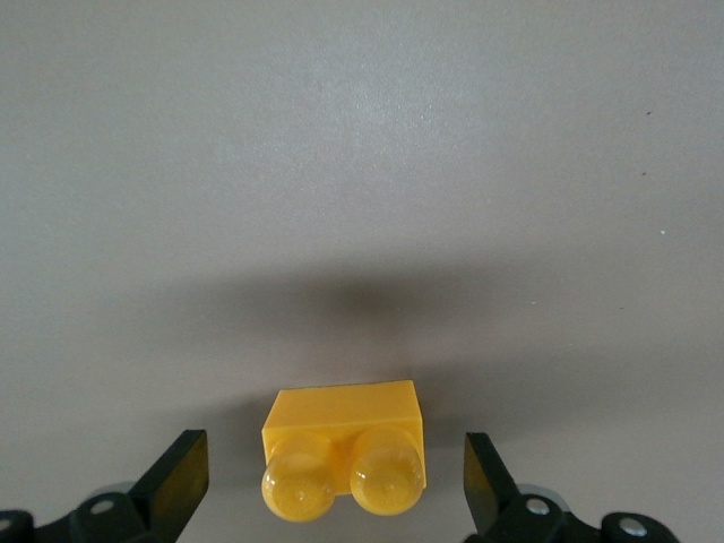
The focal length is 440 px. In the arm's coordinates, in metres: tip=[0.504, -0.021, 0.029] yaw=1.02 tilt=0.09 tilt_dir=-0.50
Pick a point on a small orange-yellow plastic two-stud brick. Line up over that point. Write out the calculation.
Small orange-yellow plastic two-stud brick: pixel (351, 438)
Where the gripper would land: (338, 440)
Error right in the image ≈ 0.004 m
Error up in the image ≈ 0.000 m
Image right, in the arm's axes = (cos(yaw), sin(yaw)) = (cos(1.02), sin(1.02)) = (0.523, 0.852)
Image up, in the arm's axes = (-sin(yaw), cos(yaw)) = (-0.852, 0.523)
Move = error right * image right + error up * image up = 0.004 * (0.523, 0.852) + 0.000 * (-0.852, 0.523) = (0.002, 0.003) m
Goal = tip + move = (0.504, -0.021) + (0.002, 0.003) = (0.506, -0.018) m
Distance to move = sqrt(0.002^2 + 0.003^2) = 0.004 m
Lined up to begin with (within 0.02 m)? 0.004 < 0.02, so yes
